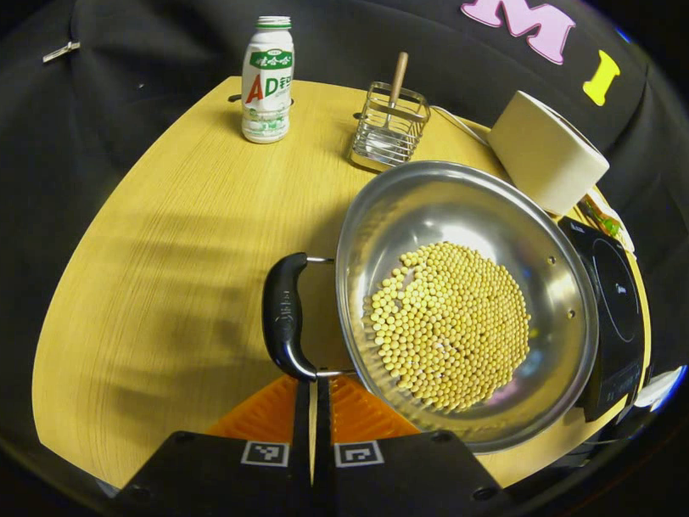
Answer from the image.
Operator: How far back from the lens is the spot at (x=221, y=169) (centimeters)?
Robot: 26.8cm
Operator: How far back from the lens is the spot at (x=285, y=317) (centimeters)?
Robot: 12.4cm
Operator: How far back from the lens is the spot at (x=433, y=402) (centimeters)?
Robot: 18.2cm
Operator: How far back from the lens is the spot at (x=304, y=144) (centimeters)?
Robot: 32.8cm
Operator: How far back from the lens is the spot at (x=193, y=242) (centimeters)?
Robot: 21.2cm
